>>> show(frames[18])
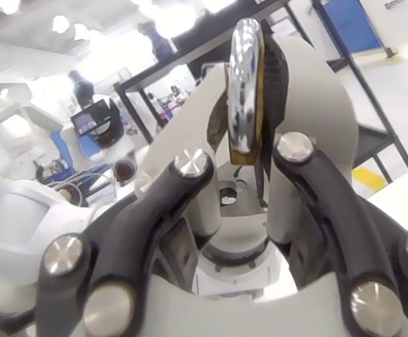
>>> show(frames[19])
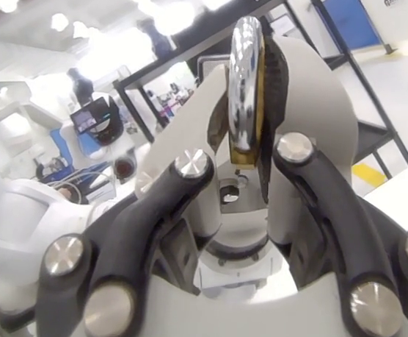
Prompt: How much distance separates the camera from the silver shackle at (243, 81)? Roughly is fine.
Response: 0.1 meters.

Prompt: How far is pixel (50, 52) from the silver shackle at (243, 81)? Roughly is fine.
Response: 7.0 meters.

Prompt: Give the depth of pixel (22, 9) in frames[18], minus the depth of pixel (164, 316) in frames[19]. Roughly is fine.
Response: 5.0 meters.

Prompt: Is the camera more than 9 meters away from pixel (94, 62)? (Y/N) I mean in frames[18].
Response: N.

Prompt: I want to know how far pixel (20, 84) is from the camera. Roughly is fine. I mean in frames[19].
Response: 6.0 meters.

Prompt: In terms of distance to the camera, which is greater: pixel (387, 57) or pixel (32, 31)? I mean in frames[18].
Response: Pixel (32, 31).

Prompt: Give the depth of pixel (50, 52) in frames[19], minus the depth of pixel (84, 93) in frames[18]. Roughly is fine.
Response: 3.6 meters.

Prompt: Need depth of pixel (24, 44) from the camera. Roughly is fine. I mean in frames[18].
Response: 6.1 meters.

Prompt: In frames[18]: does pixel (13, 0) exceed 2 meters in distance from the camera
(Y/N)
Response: Y.

